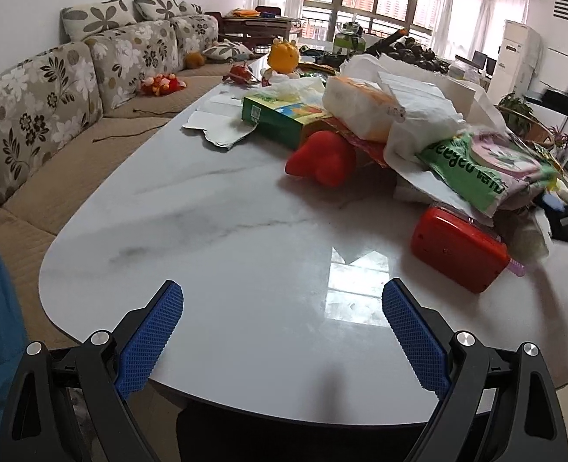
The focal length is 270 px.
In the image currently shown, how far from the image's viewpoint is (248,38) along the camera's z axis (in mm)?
2363

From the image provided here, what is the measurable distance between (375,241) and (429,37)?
15.956 feet

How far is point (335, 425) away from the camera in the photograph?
0.10m

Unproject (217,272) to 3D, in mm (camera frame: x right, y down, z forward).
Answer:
(-39, 25, 154)

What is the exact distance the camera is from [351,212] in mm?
203

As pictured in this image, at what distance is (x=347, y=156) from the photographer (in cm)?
20.4

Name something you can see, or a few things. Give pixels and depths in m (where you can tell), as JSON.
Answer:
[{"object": "green box", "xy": [282, 117], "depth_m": 0.242}, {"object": "red case", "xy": [456, 252], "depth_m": 0.152}, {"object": "floral sofa", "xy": [43, 104]}, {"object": "white marble table", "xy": [217, 243], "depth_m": 0.169}]

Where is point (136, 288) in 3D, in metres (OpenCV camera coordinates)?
(-0.086, 0.035, 0.137)

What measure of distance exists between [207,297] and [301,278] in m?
0.06

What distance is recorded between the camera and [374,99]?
0.17m

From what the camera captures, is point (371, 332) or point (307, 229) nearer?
point (371, 332)

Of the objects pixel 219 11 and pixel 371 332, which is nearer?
pixel 371 332

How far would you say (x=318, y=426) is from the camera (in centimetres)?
10.2

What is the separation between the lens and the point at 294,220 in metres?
0.19

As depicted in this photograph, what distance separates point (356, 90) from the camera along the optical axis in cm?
18.2

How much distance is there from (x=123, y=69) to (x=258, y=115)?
1392mm

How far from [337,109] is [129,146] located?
0.96m

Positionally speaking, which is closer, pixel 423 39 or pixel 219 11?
pixel 219 11
